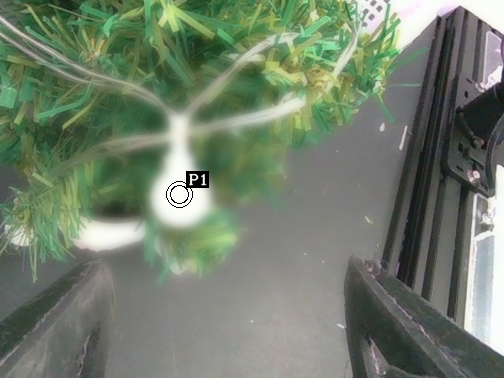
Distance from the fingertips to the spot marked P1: 3 cm.
